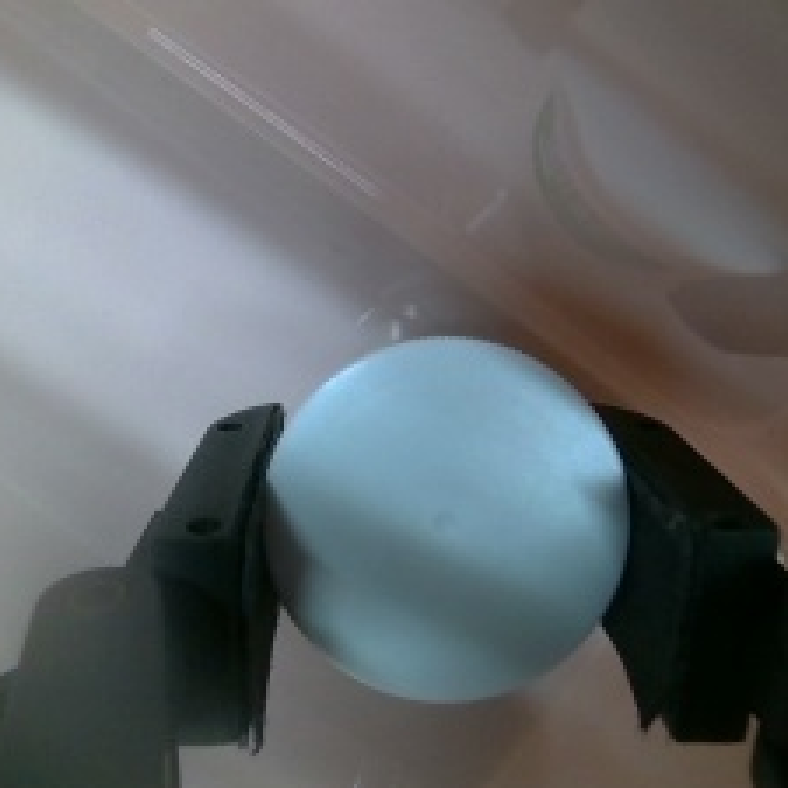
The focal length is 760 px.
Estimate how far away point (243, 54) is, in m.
0.142
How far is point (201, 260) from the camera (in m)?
0.149
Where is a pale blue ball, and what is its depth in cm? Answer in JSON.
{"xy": [450, 509], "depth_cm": 8.4}
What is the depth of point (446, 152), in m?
0.144
